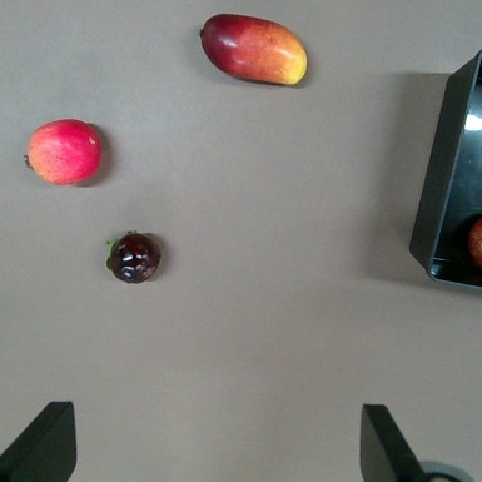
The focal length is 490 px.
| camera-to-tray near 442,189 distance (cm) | 51.4 |
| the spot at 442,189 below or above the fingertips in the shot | above |
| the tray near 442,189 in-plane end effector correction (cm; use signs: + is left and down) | [-21.6, -9.1] |
